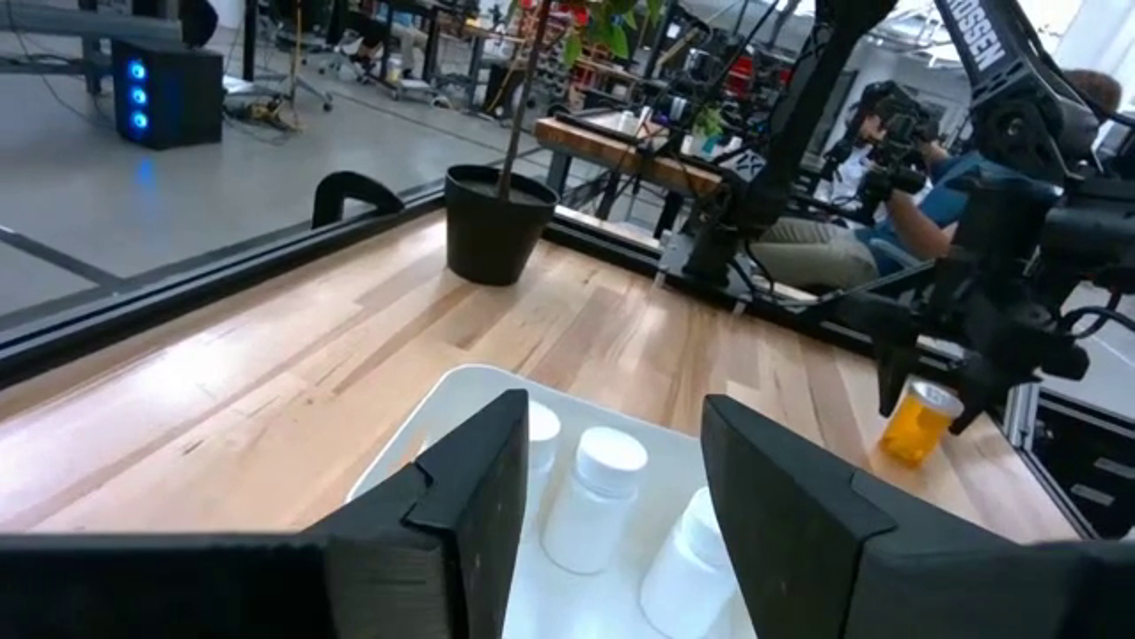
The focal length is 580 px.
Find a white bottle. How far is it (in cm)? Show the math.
Location: (596, 496)
Endpoints: (568, 570), (621, 431)
Span in pixels = √((621 - 568)² + (570 - 431)²) = 149 px
True span ≈ 8.0 cm
Distance from the camera = focal length × true span / span in pixels = 580 × 8.0 / 149 = 31.1 cm
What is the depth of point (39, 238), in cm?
214.1
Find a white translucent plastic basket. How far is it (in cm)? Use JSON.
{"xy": [564, 606], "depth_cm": 29.1}
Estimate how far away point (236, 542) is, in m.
0.036
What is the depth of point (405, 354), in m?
0.453
